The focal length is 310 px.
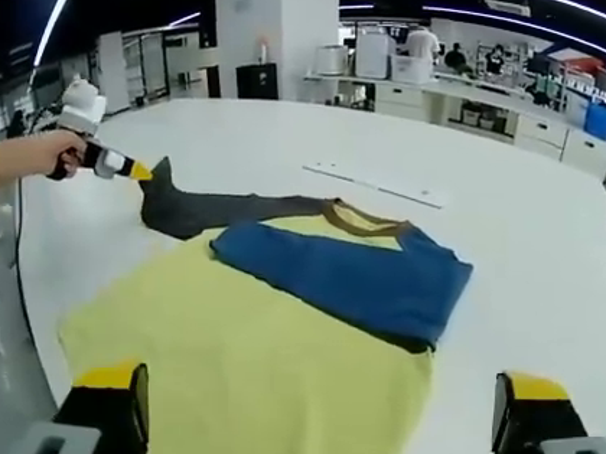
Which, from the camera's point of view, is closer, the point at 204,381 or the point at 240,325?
the point at 204,381

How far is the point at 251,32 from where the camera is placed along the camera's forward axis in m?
2.59

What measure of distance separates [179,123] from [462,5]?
6.13 m

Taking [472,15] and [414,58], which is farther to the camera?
[472,15]

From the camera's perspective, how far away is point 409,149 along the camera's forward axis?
2.327 feet

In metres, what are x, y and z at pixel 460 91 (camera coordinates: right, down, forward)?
(1.288, -1.125, 2.086)

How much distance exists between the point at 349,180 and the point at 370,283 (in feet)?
0.92

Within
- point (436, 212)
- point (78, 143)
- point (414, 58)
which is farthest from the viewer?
point (414, 58)

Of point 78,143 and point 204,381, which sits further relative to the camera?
point 78,143

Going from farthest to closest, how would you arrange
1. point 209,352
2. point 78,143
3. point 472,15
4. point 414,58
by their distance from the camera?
1. point 472,15
2. point 414,58
3. point 78,143
4. point 209,352

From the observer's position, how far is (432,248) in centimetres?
37.6

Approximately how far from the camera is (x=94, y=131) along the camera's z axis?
0.33 metres

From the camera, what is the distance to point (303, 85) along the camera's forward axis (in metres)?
2.81

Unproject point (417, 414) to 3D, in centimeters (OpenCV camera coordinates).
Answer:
(9.1, 15.2, 20.0)

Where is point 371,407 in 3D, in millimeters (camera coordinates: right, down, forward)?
(52, 141, 204)

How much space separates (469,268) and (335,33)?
3.42 meters

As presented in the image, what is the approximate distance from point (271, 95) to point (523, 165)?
7.980 ft

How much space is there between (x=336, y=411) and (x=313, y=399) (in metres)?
0.02

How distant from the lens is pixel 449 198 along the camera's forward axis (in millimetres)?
501

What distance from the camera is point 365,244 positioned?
397 mm

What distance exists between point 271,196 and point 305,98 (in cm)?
266.2

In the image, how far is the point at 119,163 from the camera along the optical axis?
0.36 metres

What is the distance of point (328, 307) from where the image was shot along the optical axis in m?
0.30
